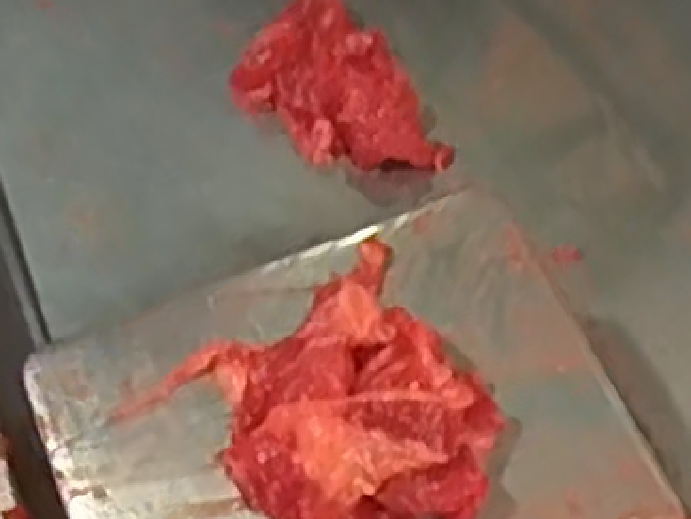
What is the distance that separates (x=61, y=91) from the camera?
76.4 cm

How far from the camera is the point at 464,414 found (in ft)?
1.513

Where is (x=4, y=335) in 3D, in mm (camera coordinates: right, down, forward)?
(-177, 40, 644)

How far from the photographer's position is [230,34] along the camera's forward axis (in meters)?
0.782

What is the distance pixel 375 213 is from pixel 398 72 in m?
0.103

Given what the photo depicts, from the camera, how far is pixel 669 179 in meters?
0.698

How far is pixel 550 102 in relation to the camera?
28.55 inches

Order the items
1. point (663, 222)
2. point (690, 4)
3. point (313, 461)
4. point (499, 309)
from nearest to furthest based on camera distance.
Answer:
point (313, 461)
point (499, 309)
point (663, 222)
point (690, 4)

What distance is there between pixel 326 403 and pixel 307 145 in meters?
0.276

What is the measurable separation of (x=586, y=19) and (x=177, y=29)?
0.256 meters

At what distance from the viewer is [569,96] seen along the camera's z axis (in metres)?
0.725

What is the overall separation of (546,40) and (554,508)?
0.360 m

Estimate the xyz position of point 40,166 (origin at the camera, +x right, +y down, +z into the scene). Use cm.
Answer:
(-17.9, -5.5, 73.4)

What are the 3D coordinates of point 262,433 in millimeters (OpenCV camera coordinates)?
(-32, 67, 468)

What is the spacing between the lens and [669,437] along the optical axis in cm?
62.6

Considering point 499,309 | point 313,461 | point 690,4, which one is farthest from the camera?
point 690,4

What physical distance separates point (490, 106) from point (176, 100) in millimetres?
191

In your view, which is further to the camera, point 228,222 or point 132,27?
point 132,27

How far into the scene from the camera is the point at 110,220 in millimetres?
712

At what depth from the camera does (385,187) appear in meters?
0.707

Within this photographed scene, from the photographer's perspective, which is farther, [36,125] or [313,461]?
[36,125]

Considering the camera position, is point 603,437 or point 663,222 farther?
point 663,222

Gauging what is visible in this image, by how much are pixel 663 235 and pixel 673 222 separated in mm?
11
